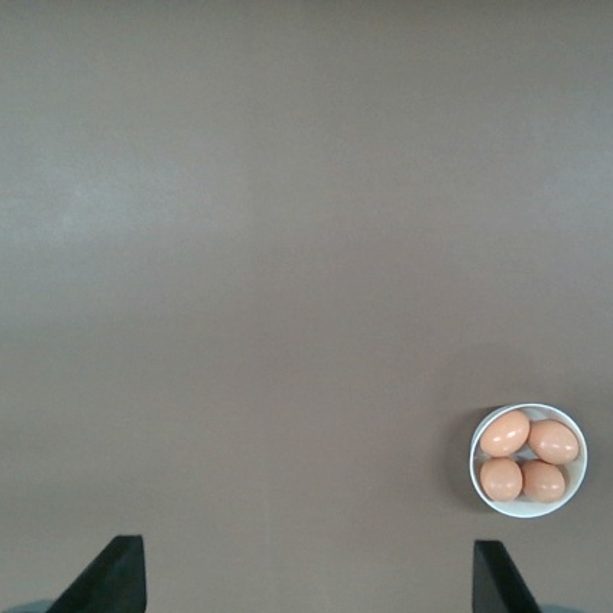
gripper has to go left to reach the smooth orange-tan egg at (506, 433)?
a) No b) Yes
a
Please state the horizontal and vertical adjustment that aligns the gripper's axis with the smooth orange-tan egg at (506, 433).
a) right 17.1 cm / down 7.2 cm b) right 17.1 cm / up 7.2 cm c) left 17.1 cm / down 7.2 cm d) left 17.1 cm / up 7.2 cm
a
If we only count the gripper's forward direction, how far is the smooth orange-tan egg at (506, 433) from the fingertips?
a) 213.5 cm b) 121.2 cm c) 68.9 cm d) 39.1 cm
d
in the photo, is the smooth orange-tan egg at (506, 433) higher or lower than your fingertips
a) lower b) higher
b
